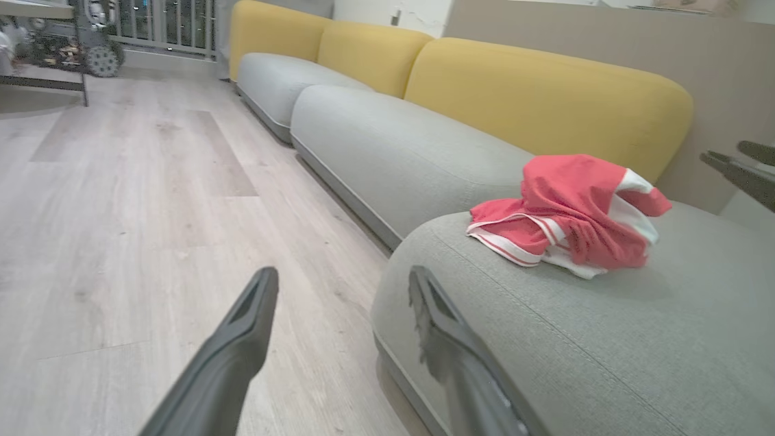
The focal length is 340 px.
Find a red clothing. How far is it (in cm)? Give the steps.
Position in the image: (567, 212)
Endpoints: (559, 265), (581, 155)
Apparent span = sqrt((581 - 559)^2 + (265 - 155)^2) = 112 px
Real span ≈ 14.4 cm
Distance = focal length * real span / apparent span = 340 * 14.4 / 112 = 43.7 cm
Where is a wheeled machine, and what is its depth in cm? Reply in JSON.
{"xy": [97, 57], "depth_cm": 235.9}
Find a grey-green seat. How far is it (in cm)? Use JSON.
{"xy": [608, 357], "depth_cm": 34.1}
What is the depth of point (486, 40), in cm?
171.0
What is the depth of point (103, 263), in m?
0.80
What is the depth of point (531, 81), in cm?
121.2
